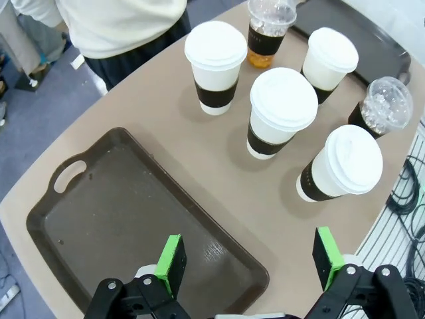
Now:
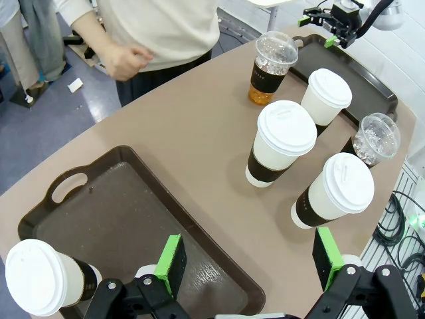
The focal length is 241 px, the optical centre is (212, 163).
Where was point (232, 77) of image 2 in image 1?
hidden
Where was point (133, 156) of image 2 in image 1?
[129, 138]
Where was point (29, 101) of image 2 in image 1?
[33, 85]
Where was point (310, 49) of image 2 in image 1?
[313, 3]
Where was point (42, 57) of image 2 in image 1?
[40, 40]
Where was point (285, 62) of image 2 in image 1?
[283, 22]
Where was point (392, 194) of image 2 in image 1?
[407, 159]
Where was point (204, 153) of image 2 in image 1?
[202, 126]
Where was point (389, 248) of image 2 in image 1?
[402, 217]
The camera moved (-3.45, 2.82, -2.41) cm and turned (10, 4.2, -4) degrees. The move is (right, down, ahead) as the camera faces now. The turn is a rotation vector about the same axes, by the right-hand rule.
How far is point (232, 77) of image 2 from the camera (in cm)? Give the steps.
Match in image 1: hidden, so can't triangulate
Estimated depth ≈ 59.5 cm
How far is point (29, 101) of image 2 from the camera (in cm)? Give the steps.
Match in image 1: (33, 85)
Lens distortion: too large to triangulate
Estimated depth ≈ 150.4 cm
